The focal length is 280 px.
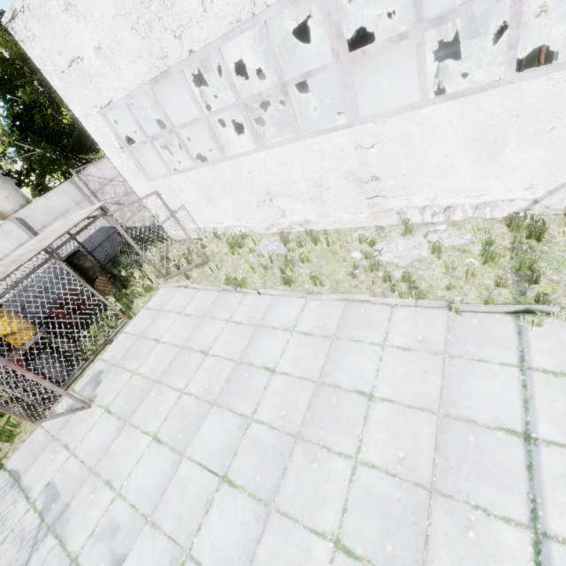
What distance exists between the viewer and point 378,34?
9.40 metres

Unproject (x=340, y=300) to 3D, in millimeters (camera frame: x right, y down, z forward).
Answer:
(1312, 397, 6508)

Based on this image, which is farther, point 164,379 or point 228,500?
point 164,379

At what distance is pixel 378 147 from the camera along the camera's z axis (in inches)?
253

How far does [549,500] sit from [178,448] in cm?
554

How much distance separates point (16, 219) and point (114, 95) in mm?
6684

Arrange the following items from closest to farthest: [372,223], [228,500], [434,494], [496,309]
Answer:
[434,494]
[228,500]
[496,309]
[372,223]

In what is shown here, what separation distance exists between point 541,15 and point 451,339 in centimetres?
2162

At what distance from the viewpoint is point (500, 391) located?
410cm

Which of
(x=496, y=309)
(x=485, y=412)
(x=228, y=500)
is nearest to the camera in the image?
(x=485, y=412)

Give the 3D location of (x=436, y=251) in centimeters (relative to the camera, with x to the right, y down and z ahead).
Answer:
(320, -65, 590)

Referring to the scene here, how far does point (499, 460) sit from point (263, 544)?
10.9 feet

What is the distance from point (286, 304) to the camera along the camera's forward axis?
23.2ft

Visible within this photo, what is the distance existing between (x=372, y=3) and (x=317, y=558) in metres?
20.4

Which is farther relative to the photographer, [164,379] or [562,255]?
[164,379]

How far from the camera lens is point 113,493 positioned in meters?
5.29

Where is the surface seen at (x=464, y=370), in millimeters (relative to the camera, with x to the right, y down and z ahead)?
(2872, 1391, 4473)

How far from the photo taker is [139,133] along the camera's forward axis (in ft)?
37.2

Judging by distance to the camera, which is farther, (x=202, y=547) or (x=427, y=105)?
(x=427, y=105)

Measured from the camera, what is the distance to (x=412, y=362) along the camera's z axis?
15.9 feet

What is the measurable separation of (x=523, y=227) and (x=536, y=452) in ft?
14.9

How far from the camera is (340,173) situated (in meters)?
7.27

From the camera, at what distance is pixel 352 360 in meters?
5.34
